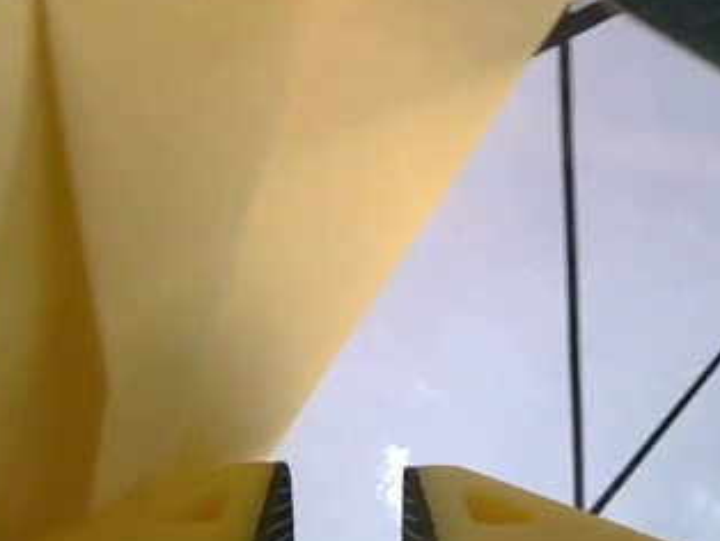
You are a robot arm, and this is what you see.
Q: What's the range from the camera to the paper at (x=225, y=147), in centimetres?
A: 9.4cm or so.
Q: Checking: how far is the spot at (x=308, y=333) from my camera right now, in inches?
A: The camera is 4.4in from the spot at (x=308, y=333).
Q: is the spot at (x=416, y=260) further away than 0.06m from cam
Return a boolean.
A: true
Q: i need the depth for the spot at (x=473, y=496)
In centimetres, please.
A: The camera is 8.4cm from the spot at (x=473, y=496).
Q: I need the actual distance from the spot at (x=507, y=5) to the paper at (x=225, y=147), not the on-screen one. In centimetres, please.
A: About 5.3cm.
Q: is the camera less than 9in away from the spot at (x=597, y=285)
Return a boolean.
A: true
